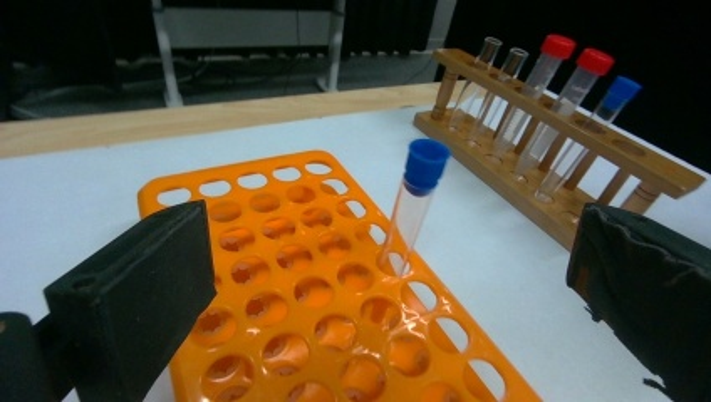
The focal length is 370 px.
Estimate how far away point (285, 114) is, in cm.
43.5
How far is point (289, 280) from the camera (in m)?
0.171
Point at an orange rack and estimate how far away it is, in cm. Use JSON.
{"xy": [319, 330], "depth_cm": 15.8}
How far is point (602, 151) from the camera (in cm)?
25.5
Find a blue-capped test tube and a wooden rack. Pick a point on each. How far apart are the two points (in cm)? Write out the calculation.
Blue-capped test tube: pixel (428, 153), depth ≈ 14.3 cm
Wooden rack: pixel (664, 178), depth ≈ 22.8 cm
Gap in the image plane ≈ 16.7 cm
Depth gap = 22.8 - 14.3 = 8.5 cm
Total distance = √(gap in the image plane² + depth gap²) = √(16.7² + 8.5²) = 18.7 cm
